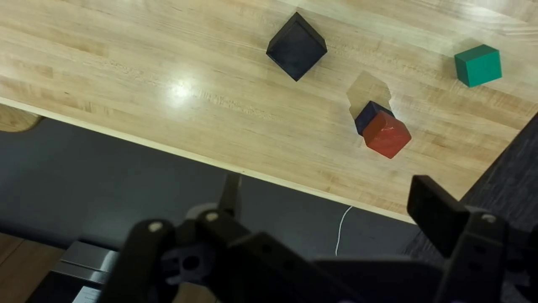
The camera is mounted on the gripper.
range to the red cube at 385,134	48.5 centimetres
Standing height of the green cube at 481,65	4.8 centimetres
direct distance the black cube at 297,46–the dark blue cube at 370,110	18.1 centimetres
